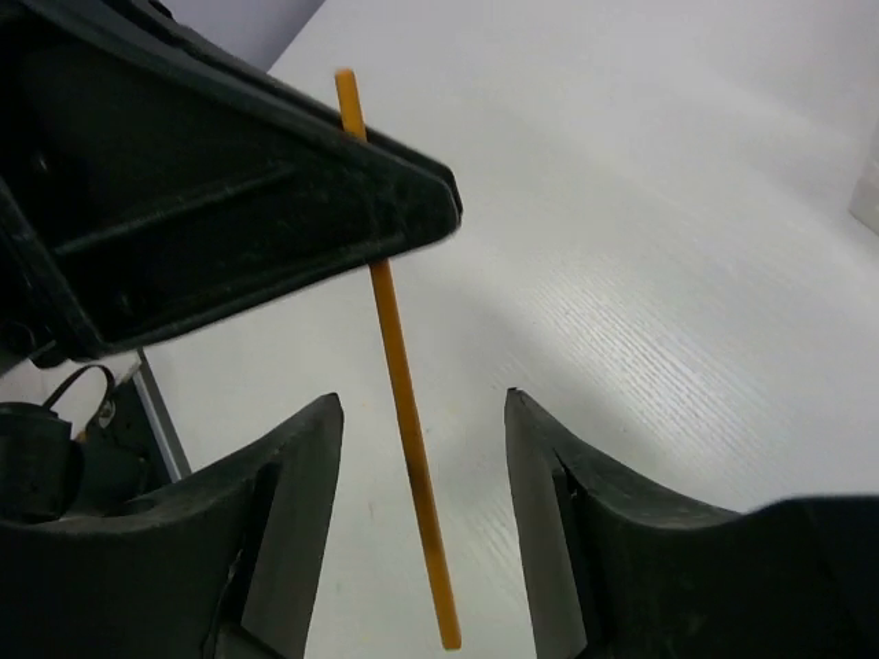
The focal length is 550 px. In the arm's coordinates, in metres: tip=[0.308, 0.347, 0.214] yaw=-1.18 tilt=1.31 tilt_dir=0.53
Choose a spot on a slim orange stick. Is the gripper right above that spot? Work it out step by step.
Slim orange stick: at (346, 83)
Going straight down, the gripper lands at: (591, 482)
Error right in the image: about 0.014 m (as if seen from straight overhead; perspective puts the point's pixel left of the landing spot)
Error up in the image: about 0.056 m
Image right, in the arm's axes = (cos(yaw), sin(yaw)) = (cos(-1.18), sin(-1.18)) = (0.381, -0.925)
Image up, in the arm's axes = (-sin(yaw), cos(yaw)) = (0.925, 0.381)
Move = error right * image right + error up * image up = 0.014 * (0.381, -0.925) + 0.056 * (0.925, 0.381) = (0.057, 0.008) m
New position = tip + move = (0.308, 0.347) + (0.057, 0.008) = (0.365, 0.355) m
Length of the move = sqrt(0.057^2 + 0.008^2) = 0.058 m
Lined up (within 0.02 m)? 0.058 >= 0.02, so no
